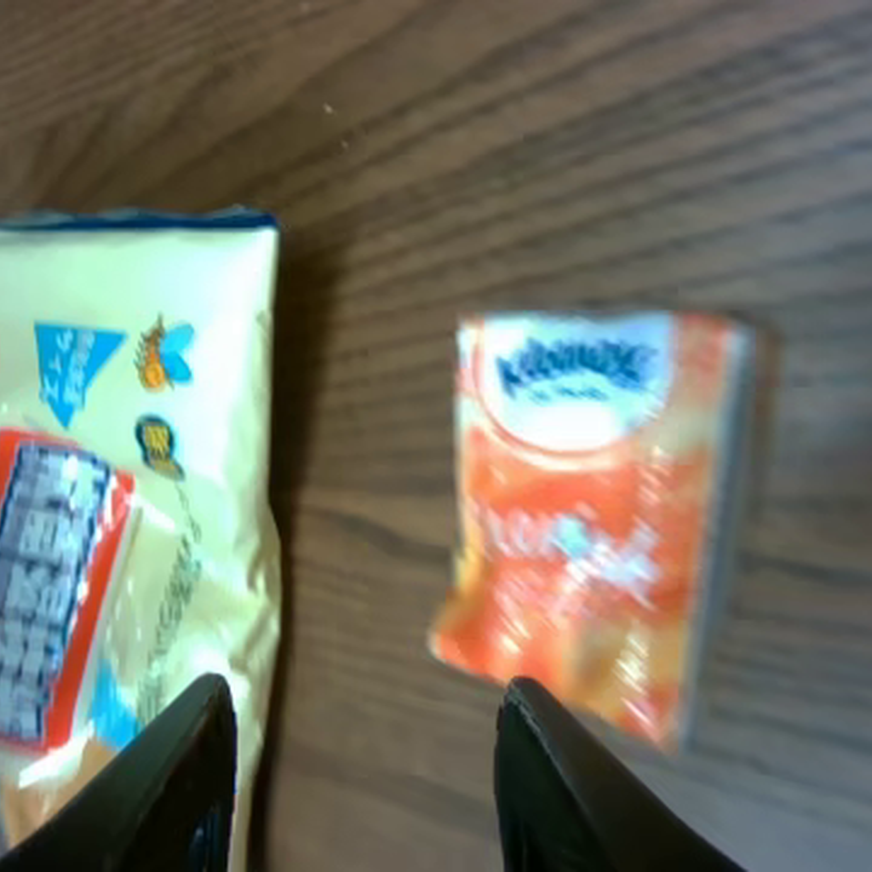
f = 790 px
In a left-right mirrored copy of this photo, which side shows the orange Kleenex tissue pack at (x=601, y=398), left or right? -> Left.
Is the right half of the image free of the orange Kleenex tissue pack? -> No.
